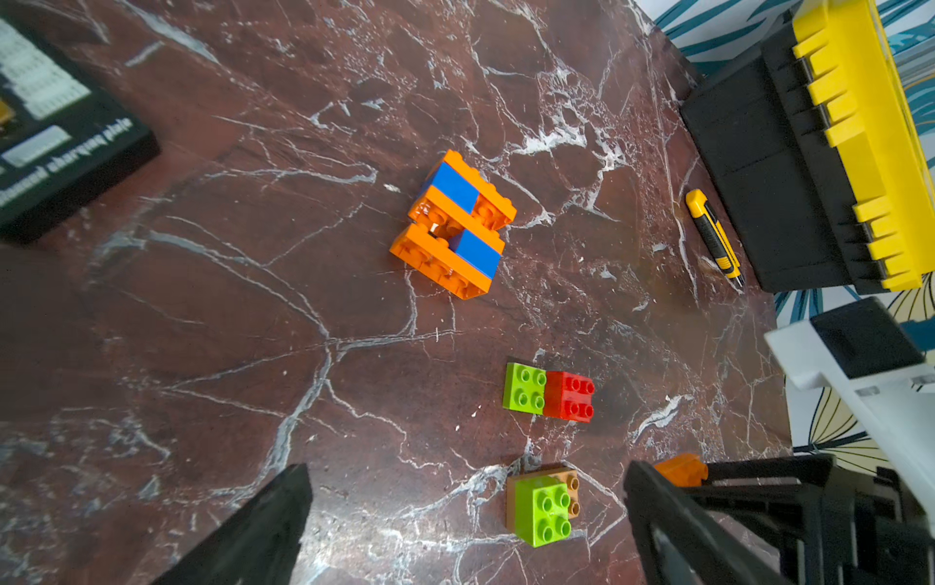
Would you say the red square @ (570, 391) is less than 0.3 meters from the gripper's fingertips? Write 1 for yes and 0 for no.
1
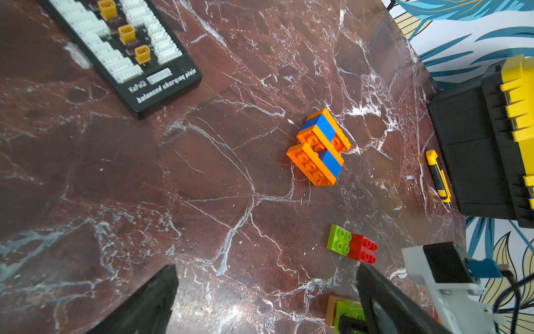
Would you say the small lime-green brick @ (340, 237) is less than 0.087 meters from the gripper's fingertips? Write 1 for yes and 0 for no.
0
